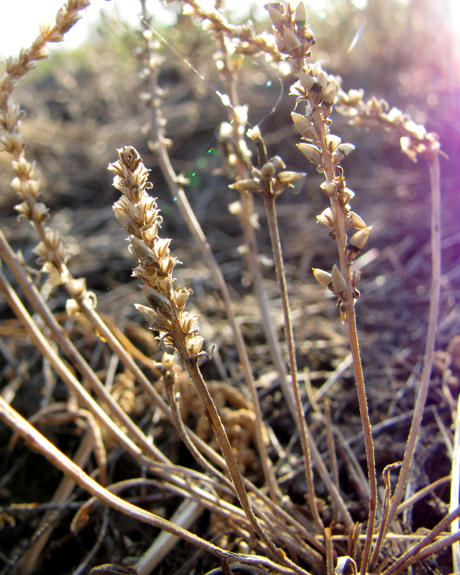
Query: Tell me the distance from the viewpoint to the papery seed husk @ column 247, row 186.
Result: Somewhere near 6.3 centimeters.
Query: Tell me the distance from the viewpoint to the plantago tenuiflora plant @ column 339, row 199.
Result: Somewhere near 5.5 centimeters.
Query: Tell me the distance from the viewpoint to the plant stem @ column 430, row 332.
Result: Somewhere near 7.7 centimeters.
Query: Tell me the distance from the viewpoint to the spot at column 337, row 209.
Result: Somewhere near 5.5 centimeters.
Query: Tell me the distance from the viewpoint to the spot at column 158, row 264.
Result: Somewhere near 5.1 centimeters.
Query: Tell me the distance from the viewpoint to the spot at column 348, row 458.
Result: Somewhere near 9.1 centimeters.
